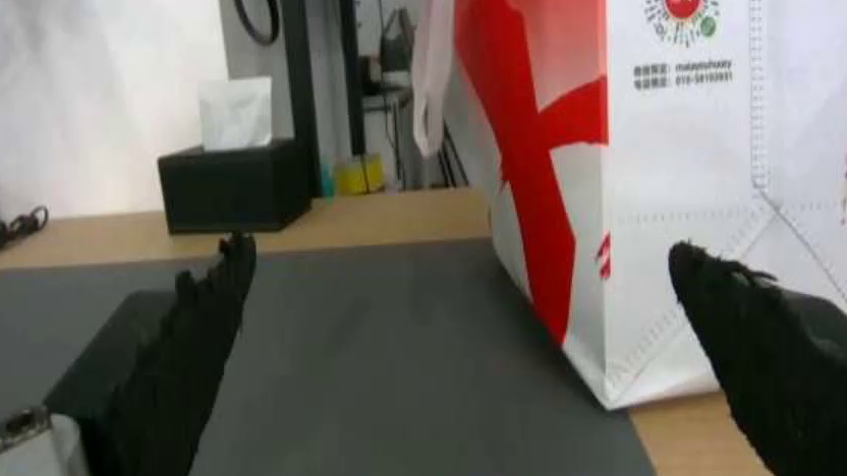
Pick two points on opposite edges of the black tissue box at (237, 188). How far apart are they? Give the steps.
Actual size ≈ 22.7 cm
Edge pixels: (163, 195), (309, 182)
Apparent size = √((309 − 163)² + (195 − 182)²) = 147 px
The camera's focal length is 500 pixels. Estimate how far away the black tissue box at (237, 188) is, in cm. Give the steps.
Depth = focal length × actual size / apparent size = 500 × 22.7 / 147 = 77.2 cm
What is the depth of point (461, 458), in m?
0.32
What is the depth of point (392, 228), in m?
0.73
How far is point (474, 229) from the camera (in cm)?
69.0
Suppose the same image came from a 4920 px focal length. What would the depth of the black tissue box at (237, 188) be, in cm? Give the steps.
Depth = focal length × actual size / apparent size = 4920 × 22.7 / 147 = 759.8 cm
